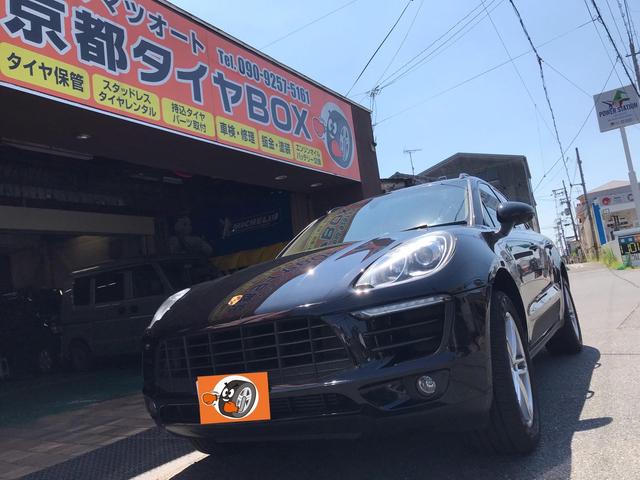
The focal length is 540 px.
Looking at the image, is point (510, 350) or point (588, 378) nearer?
point (510, 350)

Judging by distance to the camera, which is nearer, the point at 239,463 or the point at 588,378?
the point at 239,463

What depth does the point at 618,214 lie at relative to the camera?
165 feet

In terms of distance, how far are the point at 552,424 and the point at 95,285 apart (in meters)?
6.31

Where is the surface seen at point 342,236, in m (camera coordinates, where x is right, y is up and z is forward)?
(0.14, 0.02, 3.38)

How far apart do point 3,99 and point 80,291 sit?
12.4 feet

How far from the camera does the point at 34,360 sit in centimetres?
895

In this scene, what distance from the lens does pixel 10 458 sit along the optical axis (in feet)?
11.9

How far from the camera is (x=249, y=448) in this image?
3031 mm

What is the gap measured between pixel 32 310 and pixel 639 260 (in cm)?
1900

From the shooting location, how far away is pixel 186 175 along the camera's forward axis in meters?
8.87

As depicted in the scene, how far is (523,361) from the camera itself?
2.71 m

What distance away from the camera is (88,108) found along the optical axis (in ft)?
15.7

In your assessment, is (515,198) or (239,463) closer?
(239,463)

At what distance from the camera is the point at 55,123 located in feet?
16.7

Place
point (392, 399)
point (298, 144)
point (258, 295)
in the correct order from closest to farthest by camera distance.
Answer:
1. point (392, 399)
2. point (258, 295)
3. point (298, 144)

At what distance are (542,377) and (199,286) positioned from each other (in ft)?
8.61

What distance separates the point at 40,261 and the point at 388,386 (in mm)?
11942

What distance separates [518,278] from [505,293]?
312 millimetres

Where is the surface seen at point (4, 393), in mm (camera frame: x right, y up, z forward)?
(-4175, -2031, 7082)

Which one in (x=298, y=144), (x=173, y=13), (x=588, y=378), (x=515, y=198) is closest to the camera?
(x=588, y=378)

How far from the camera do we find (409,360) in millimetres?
2078

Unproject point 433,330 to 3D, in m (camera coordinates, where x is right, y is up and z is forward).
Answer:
(0.45, -0.36, 2.13)
